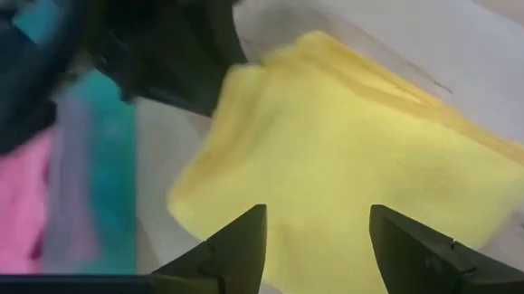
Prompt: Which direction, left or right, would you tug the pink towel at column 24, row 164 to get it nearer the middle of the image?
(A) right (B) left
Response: (A) right

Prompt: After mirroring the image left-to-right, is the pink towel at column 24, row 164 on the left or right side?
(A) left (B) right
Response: (B) right

